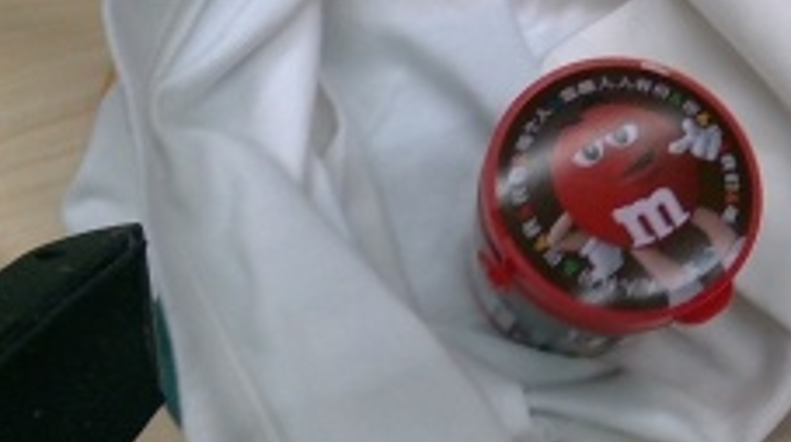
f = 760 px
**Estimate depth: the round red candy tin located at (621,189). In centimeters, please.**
Estimated at 17.0 centimeters.

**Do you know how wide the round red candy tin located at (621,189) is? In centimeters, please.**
6.5 centimeters

